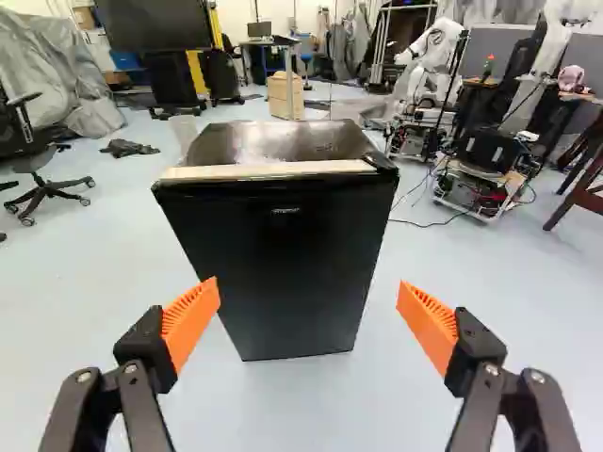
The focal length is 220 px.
Prompt: In this image, is the black fridge at (282, 263) over 300 mm away from the camera? Write 1 for yes and 0 for no.
Response: 1

Prompt: is point (525, 296) behind point (450, 172) depth-wise
Write 1 for yes and 0 for no.
Response: 0

Prompt: For the log: distance between point (136, 131) and the floor at (105, 273) (millimeters)?
Response: 3171

